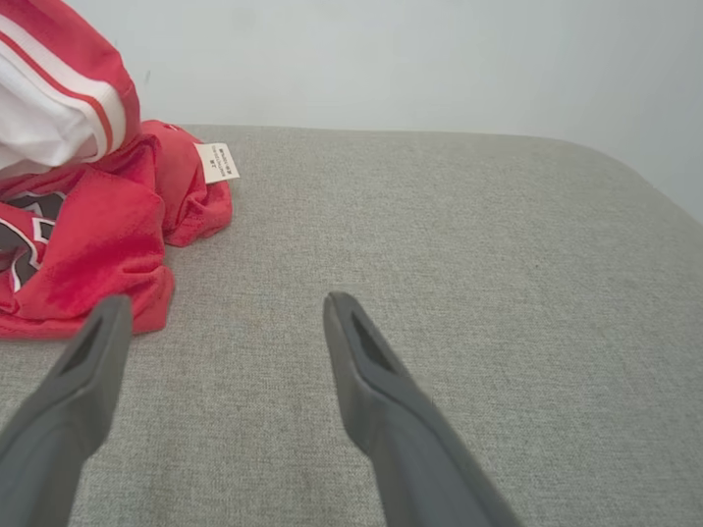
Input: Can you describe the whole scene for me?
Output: A bunched-up piece of red fabric with white and black details lies at the left on a plain grey textured surface, with a small pale tag sticking out of it. Two dark grey gripper fingers reach in from the bottom of the view. Behind the surface is a plain, pale background, and the rest of the surface looks empty.
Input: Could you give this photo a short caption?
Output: A gripper's two grey fingers reach over a grey fabric surface with a crumpled red and white cloth at one side.
Input: how far away is the small white tag @ <217, 161> from the camera in this shot
I need it in cm. Digits only.
Output: 30.1
